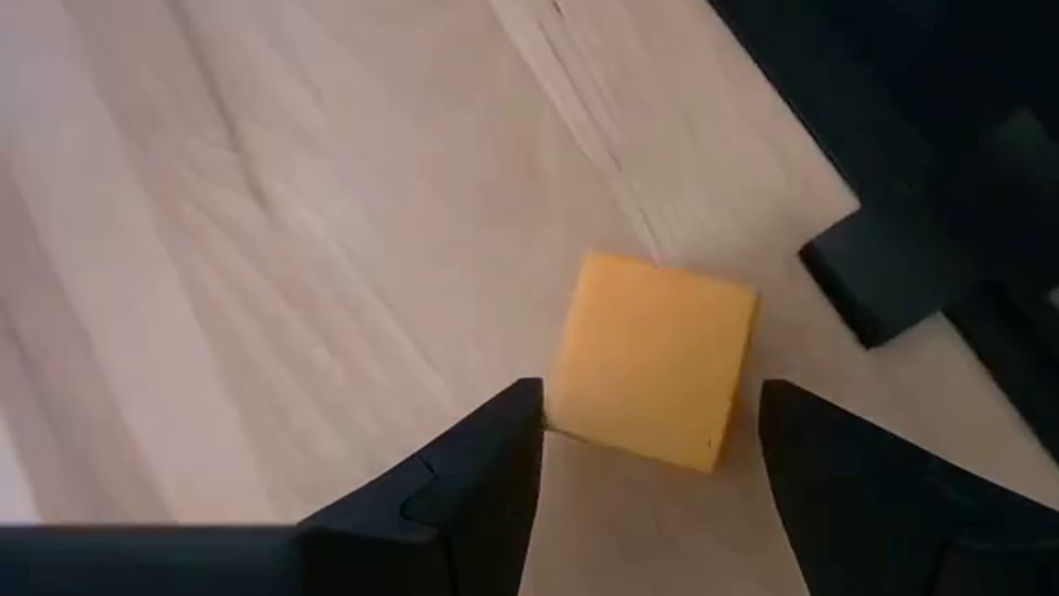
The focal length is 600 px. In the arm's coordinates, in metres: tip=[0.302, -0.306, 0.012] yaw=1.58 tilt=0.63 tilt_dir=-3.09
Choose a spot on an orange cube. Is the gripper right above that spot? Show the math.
Orange cube: pixel (658, 360)
Spot straight below the gripper: (653, 416)
Offset right in the image ≈ 0.001 m
Offset up in the image ≈ 0.007 m
Image right, in the arm's axes = (cos(yaw), sin(yaw)) = (cos(1.58), sin(1.58)) = (-0.009, 1.000)
Image up, in the arm's axes = (-sin(yaw), cos(yaw)) = (-1.000, -0.009)
Move = offset right × image right + offset up × image up = 0.001 × (-0.009, 1.000) + 0.007 × (-1.000, -0.009) = (-0.007, 0.001) m
Target = tip + move = (0.302, -0.306) + (-0.007, 0.001) = (0.295, -0.305) m
Distance to move = √((-0.007)² + 0.001²) = 0.007 m
Lined up (within 0.02 m)? 0.007 < 0.02, so yes
